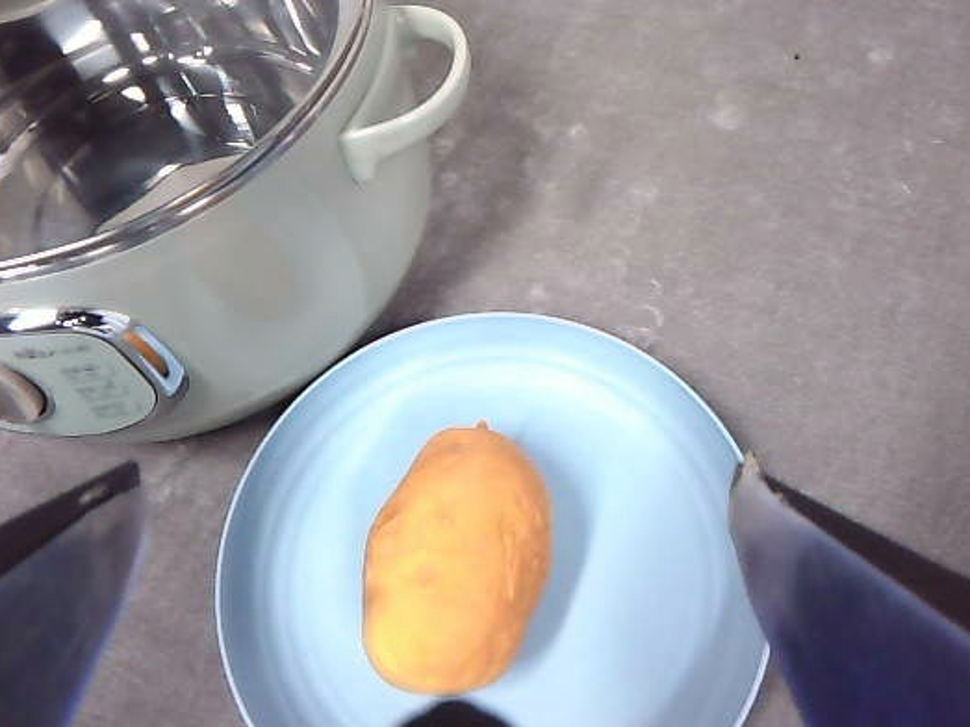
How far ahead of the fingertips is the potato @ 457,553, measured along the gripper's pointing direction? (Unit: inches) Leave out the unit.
4.2

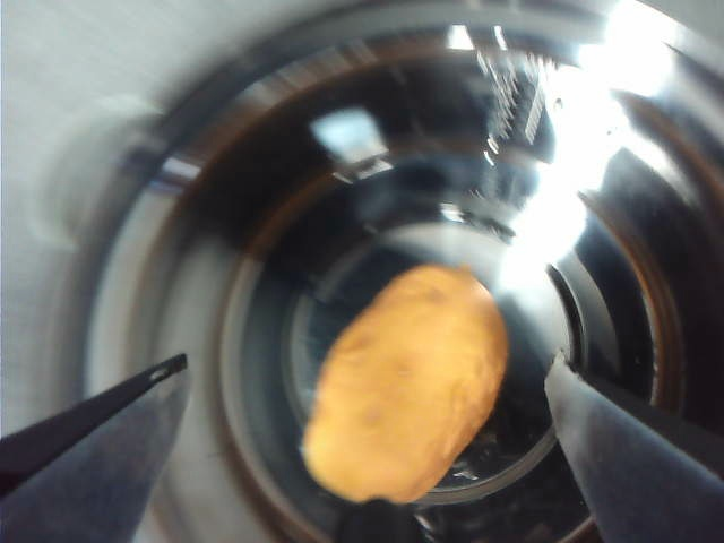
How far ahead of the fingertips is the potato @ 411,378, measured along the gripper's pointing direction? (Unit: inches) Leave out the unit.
1.2

